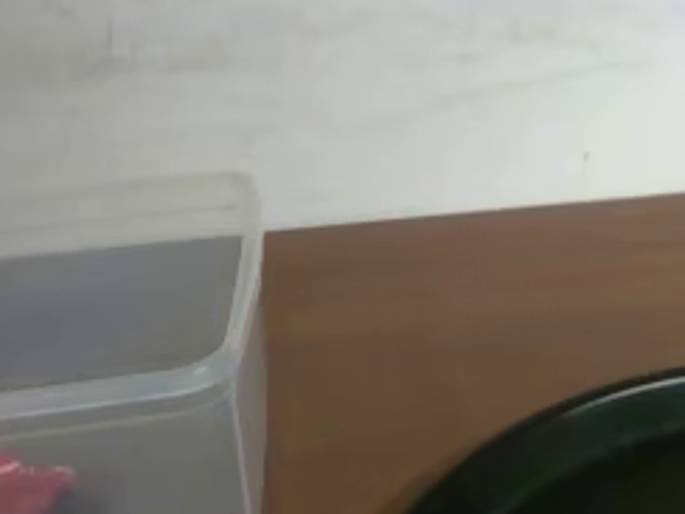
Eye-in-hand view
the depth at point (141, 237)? around 44.4 cm
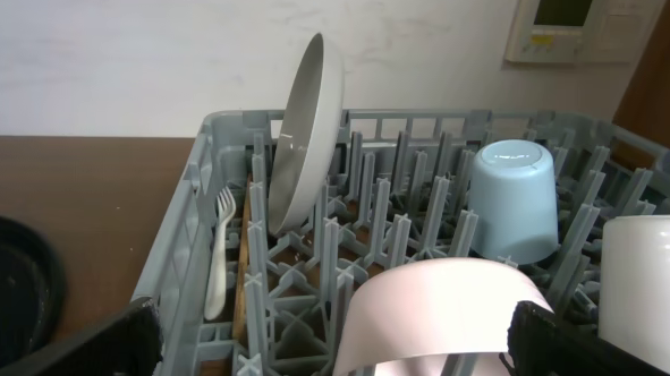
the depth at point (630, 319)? around 20.3 cm
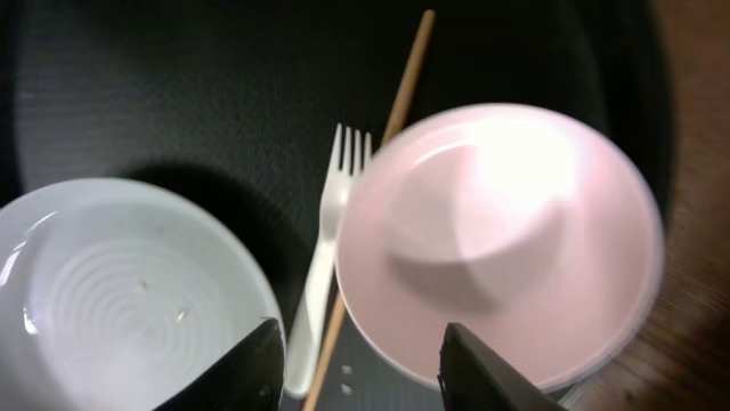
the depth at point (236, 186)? around 20.2 cm
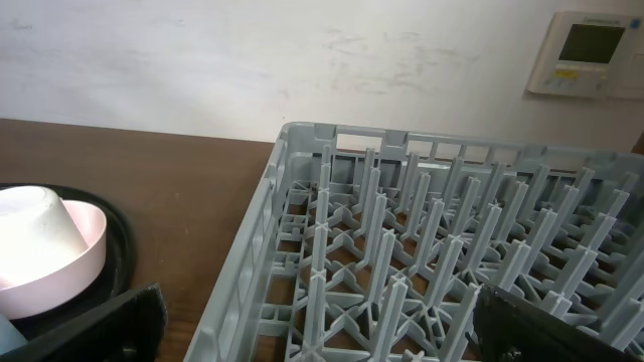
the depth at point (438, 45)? around 53.7 cm
